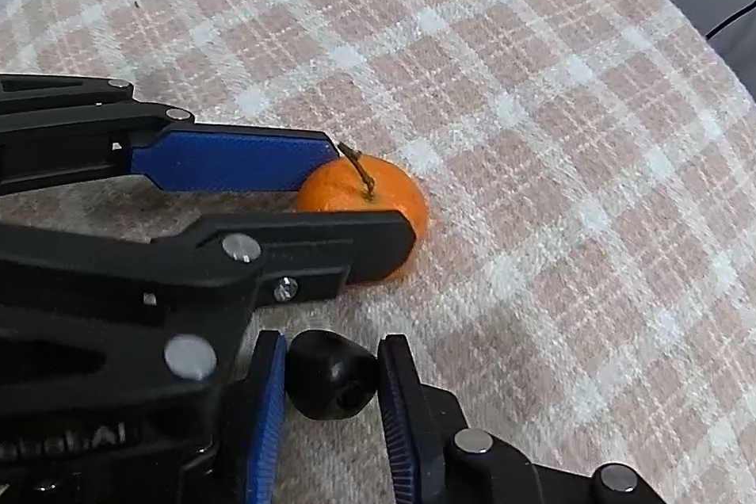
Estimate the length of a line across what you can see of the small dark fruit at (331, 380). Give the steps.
Real size ≈ 2.3 cm
Opposite edges: (331, 331), (331, 421)
Size in pixels = 421 - 331 = 90 px
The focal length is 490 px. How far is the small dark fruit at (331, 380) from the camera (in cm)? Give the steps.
Distance from the camera = focal length × real size / size in pixels = 490 × 2.3 / 90 = 12.5 cm
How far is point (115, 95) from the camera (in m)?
0.132
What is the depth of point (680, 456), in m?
0.118
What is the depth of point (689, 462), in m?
0.117
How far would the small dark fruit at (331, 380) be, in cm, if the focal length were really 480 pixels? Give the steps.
Distance from the camera = focal length × real size / size in pixels = 480 × 2.3 / 90 = 12.3 cm
